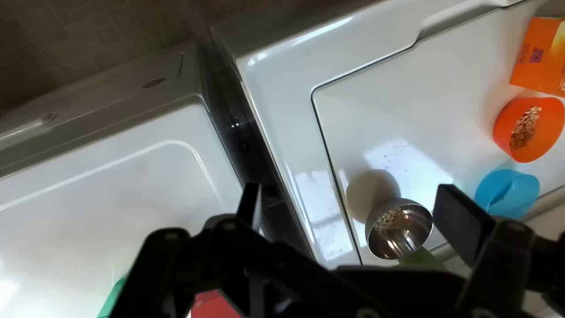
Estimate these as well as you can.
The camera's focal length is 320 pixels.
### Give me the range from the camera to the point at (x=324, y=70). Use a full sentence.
Seen from the camera, the point at (x=324, y=70) lies at a depth of 465 millimetres.

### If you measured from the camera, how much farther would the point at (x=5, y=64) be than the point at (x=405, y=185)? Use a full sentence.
From the camera, the point at (x=5, y=64) is more distant than the point at (x=405, y=185) by 498 millimetres.

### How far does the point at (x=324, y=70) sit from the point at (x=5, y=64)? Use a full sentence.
The distance separating the point at (x=5, y=64) and the point at (x=324, y=70) is roughly 1215 millimetres.

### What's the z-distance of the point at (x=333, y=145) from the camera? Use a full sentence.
Measured from the camera, the point at (x=333, y=145) is 530 millimetres away.

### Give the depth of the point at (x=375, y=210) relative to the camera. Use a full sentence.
Measured from the camera, the point at (x=375, y=210) is 598 millimetres away.

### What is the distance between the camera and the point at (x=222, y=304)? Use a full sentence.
From the viewpoint of this photo, the point at (x=222, y=304) is 488 millimetres away.

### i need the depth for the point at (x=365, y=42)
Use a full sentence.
The range from the camera to the point at (x=365, y=42) is 461 millimetres.

